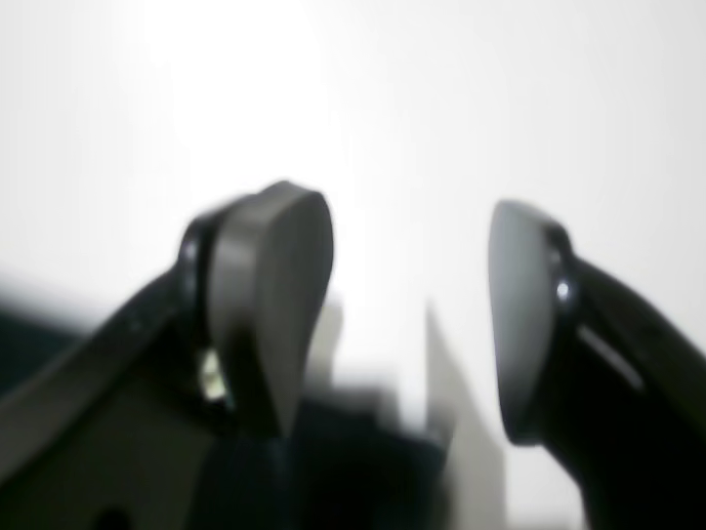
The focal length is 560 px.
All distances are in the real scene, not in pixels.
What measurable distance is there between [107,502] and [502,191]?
190 millimetres

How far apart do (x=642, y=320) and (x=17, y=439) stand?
0.077 m

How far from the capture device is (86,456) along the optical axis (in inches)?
2.52

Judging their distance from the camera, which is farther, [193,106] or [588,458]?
[193,106]

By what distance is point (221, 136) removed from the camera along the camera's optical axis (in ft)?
0.713

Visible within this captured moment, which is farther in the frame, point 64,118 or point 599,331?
point 64,118

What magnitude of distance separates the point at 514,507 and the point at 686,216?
0.461 ft

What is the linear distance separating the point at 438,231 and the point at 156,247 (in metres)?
0.105

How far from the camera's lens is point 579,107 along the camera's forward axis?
0.770ft

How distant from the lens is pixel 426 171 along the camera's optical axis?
22.3 centimetres

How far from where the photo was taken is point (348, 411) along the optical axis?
204 mm

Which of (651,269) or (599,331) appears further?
(651,269)

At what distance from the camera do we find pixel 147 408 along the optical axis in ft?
0.245

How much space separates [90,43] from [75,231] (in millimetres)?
72

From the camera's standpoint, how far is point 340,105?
8.84 inches

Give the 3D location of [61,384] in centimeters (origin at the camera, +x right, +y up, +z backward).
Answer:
(-3.5, -1.5, -7.0)

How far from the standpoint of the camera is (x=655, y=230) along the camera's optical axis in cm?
22.8

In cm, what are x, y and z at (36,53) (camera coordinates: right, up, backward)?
(-11.6, 7.7, -21.6)

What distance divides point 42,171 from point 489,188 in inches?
6.54

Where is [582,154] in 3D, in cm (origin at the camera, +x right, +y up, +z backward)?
(9.7, 4.6, -23.1)

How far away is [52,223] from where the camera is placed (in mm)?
206
